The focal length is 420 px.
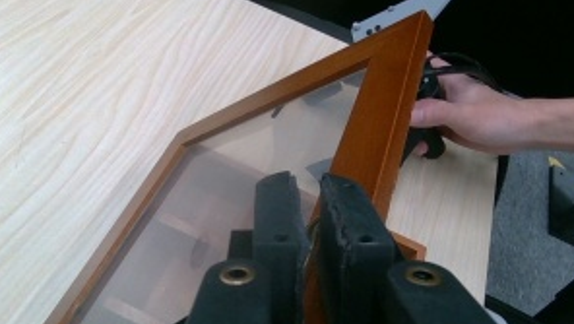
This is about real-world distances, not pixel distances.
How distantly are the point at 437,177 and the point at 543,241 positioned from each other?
3.872 feet

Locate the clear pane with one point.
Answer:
(223, 191)

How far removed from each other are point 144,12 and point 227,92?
5.67 inches

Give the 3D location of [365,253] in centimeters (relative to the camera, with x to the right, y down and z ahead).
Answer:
(1.4, 1.6, 7.6)

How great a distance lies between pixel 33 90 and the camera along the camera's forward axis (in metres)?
0.374

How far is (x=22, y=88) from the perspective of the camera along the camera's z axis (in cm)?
37.2

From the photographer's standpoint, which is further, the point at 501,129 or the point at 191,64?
the point at 191,64

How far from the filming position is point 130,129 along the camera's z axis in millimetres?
376

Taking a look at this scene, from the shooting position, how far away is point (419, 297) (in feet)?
0.218

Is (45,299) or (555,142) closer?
(45,299)

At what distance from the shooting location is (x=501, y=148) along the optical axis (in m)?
0.377

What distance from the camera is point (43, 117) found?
0.359m

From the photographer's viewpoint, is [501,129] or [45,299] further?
[501,129]

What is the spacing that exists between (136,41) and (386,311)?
1.437ft

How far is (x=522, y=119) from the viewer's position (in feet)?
1.188

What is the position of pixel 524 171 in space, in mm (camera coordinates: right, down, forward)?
(852, 37, 1551)

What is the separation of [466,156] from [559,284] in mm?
1105

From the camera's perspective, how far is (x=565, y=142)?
1.203 feet
